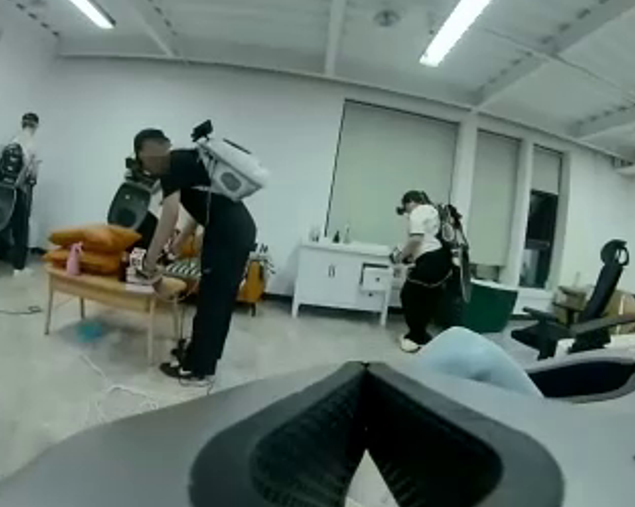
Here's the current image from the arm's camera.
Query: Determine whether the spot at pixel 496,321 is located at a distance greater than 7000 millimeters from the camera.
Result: no
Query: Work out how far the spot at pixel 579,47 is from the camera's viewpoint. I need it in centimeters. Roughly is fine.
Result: 153 centimeters
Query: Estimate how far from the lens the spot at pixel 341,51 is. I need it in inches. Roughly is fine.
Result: 109 inches
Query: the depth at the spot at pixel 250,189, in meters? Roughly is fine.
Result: 1.62 meters
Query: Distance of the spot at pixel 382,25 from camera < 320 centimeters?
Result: yes
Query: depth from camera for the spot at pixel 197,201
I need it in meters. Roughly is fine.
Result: 1.57 meters
